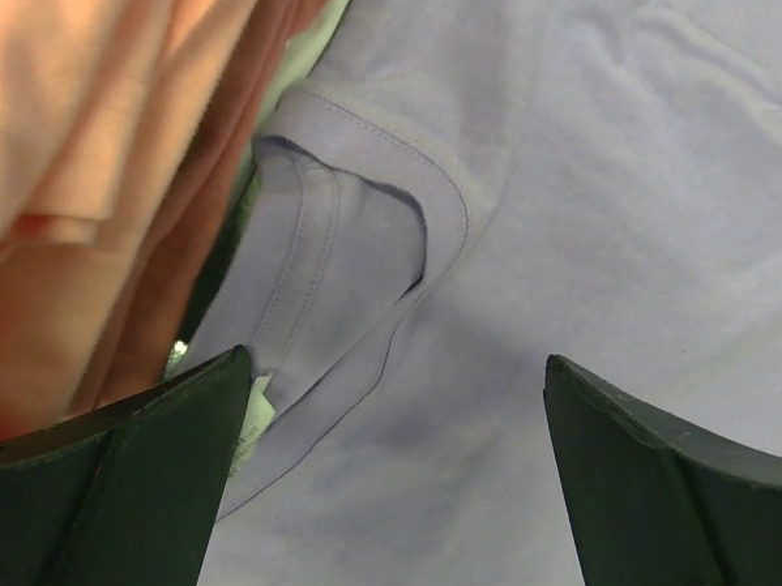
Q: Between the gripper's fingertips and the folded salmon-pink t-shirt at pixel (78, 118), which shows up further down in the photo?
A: In the photo, the gripper's fingertips appear further down.
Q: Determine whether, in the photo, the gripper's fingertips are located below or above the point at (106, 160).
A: In the photo, the gripper's fingertips are below the point at (106, 160).
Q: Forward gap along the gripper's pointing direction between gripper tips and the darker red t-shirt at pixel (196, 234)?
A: 28 millimeters forward.
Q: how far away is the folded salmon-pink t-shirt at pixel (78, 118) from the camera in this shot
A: It's 82 millimeters away.
